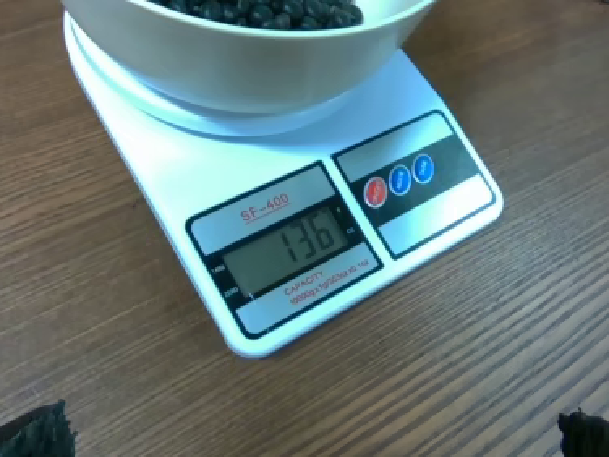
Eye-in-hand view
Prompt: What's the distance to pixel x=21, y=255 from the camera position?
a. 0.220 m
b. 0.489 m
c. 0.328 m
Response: a

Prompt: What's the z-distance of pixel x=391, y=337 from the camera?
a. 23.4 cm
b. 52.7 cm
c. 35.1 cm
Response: a

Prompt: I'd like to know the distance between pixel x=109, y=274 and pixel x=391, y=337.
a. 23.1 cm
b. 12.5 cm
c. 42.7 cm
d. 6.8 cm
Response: b

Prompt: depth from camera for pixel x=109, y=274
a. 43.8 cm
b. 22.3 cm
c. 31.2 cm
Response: b

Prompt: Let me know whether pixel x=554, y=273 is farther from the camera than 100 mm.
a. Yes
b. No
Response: a

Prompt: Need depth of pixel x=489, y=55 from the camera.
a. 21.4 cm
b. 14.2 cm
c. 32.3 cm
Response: c

